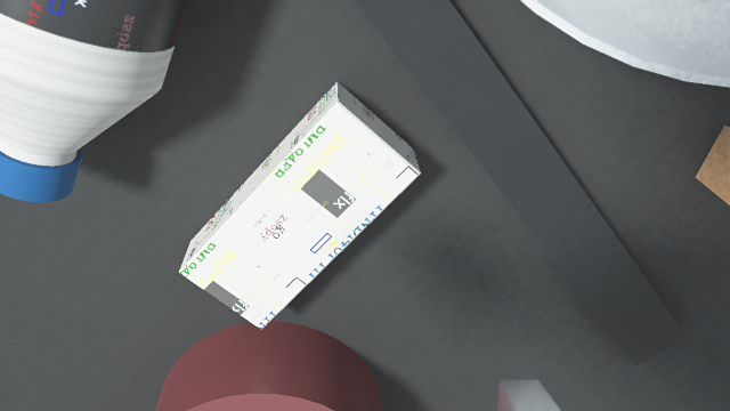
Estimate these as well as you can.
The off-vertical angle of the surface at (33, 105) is 56 degrees.
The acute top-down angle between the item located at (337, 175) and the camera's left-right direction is 47 degrees.
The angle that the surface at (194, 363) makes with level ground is 90 degrees.
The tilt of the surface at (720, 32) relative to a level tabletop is 77 degrees.
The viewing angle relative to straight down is 26 degrees.
